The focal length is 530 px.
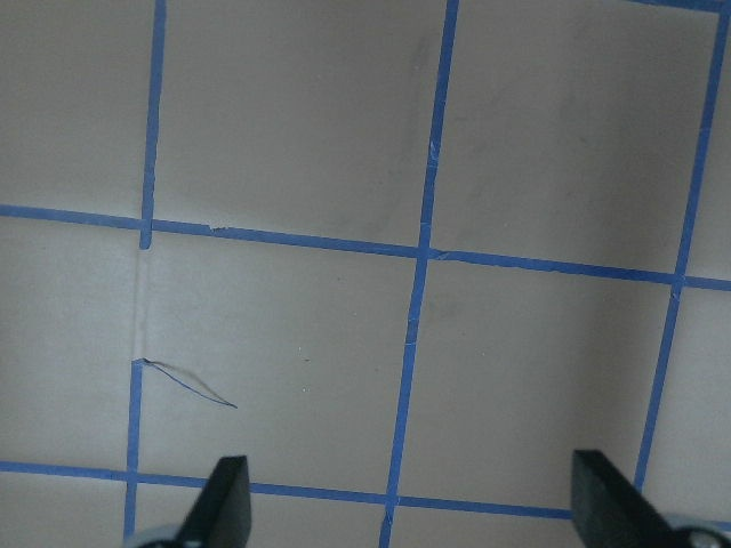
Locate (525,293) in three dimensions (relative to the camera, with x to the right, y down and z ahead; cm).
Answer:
(14.4, 1.8, 48.5)

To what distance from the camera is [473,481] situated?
1.670 ft

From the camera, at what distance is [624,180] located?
1.550 feet

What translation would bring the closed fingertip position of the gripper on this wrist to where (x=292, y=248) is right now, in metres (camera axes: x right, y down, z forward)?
(-0.078, -0.081, 0.313)

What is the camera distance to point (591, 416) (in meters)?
0.503

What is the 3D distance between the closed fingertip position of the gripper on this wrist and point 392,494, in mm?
381

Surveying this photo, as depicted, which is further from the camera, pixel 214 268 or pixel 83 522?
pixel 83 522

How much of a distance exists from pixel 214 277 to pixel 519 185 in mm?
283

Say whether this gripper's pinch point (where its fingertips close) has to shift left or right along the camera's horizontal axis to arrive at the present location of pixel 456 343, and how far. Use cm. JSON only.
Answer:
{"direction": "right", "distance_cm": 7.0}

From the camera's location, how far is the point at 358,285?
47.9 centimetres

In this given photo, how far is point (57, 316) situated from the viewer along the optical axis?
0.476 meters

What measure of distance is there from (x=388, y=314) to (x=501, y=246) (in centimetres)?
11.9

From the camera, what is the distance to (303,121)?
18.01 inches

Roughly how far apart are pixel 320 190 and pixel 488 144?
0.152m

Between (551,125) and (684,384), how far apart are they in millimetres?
276

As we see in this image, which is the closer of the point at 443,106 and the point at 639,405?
the point at 443,106

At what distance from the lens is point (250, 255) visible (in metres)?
0.473

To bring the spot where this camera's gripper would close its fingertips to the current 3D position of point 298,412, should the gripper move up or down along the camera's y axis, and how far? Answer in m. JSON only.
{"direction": "down", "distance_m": 0.071}

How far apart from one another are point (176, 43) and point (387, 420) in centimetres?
38.0

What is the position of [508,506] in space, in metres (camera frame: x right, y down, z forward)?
(0.136, 0.225, 0.514)

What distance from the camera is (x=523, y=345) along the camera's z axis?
0.491 meters

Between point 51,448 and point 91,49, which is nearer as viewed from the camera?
point 91,49

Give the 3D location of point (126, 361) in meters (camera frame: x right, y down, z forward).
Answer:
(-0.220, 0.079, 0.483)

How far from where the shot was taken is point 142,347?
48.2cm

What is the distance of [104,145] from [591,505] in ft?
1.512
